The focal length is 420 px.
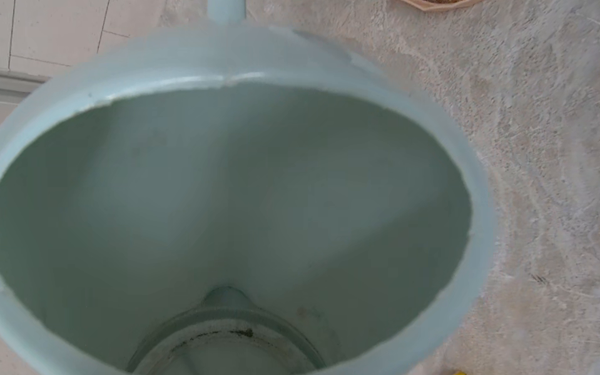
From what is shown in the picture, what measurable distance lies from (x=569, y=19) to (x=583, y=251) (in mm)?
143

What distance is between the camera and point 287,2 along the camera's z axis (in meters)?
0.48

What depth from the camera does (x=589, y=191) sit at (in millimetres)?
312

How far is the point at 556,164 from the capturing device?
324 mm

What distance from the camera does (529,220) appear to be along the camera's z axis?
0.33 metres

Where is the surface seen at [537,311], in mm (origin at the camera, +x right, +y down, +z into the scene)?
(168, 87, 324)

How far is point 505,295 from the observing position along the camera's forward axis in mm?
338

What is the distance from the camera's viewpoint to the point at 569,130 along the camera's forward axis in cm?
32.1

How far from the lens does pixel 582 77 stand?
319 mm

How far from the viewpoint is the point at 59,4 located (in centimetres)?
55.9

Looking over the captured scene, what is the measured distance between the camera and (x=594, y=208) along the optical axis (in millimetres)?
310

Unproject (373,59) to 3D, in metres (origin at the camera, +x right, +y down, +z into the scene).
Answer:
(0.061, -0.102, 0.413)

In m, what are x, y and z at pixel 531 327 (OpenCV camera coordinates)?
(0.166, 0.099, 0.326)

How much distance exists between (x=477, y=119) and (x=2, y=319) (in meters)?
0.35
